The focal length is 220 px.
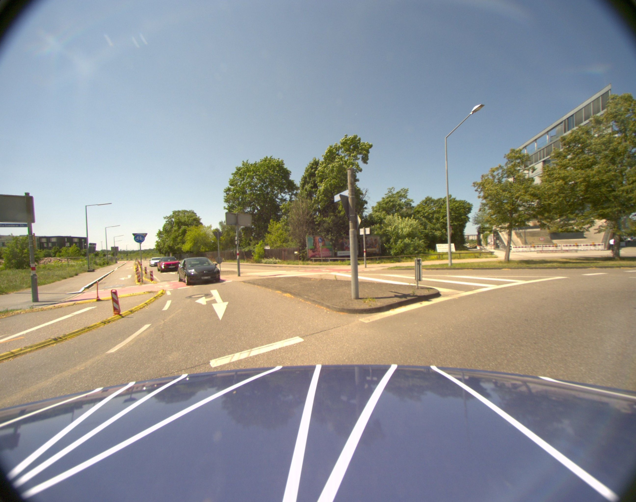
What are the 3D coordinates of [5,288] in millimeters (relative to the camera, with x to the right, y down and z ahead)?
(-17093, 1916, 12174)

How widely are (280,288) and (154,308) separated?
171 inches

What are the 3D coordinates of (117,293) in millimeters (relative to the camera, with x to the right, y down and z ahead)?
(-10384, 2032, 11500)

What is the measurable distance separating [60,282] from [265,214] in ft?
97.0

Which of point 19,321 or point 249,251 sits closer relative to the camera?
point 19,321

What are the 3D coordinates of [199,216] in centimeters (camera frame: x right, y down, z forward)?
(-3251, -998, 6079)

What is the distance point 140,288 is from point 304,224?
1747 cm

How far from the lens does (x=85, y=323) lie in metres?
6.04

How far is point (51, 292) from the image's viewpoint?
40.2 feet

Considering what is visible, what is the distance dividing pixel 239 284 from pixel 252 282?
663 millimetres

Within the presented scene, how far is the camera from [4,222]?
347 inches

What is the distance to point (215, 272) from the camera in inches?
490

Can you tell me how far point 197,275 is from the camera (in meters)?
11.5

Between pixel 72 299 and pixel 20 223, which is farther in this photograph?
pixel 72 299

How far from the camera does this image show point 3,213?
28.9ft

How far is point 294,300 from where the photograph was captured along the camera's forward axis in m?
7.46

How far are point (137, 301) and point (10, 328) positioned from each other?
120 inches

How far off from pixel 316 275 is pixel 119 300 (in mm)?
10174

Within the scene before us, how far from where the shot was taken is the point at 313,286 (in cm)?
953

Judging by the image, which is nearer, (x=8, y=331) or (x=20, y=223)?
(x=8, y=331)

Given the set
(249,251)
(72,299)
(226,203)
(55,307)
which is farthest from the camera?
(226,203)

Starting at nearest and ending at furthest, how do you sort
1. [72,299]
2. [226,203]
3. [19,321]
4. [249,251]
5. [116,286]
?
[19,321] < [72,299] < [116,286] < [249,251] < [226,203]

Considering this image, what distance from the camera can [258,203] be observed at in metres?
44.5
